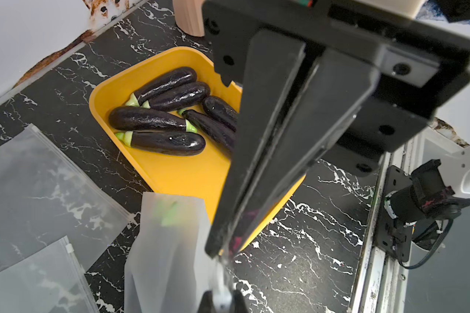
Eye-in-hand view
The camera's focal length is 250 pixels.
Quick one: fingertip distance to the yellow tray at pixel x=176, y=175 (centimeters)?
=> 36.3cm
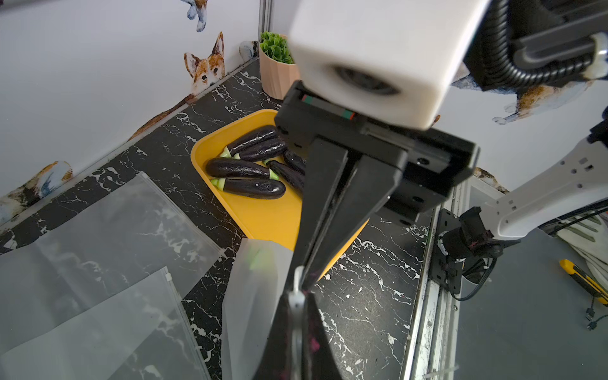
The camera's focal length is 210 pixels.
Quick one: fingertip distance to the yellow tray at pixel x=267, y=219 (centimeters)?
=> 36.7cm
